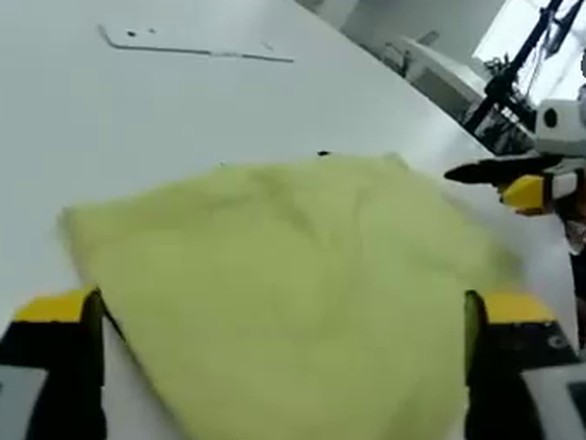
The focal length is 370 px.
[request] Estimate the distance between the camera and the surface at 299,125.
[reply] ~367 mm
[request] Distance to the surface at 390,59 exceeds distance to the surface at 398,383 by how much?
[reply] ~2758 mm
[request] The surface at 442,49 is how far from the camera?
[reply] ~4171 mm
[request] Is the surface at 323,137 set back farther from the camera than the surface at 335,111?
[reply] no
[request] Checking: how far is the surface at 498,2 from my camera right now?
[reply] ~3545 mm
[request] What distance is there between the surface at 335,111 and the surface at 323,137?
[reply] ~91 mm
